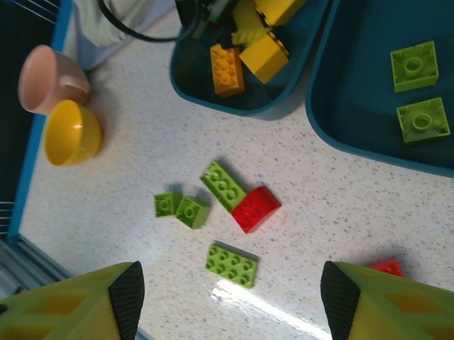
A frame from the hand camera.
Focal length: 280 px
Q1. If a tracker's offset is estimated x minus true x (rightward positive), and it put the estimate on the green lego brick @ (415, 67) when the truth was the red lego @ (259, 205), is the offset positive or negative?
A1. positive

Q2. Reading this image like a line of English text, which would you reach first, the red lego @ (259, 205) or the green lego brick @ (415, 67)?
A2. the red lego

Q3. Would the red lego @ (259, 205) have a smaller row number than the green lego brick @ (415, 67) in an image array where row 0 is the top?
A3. no

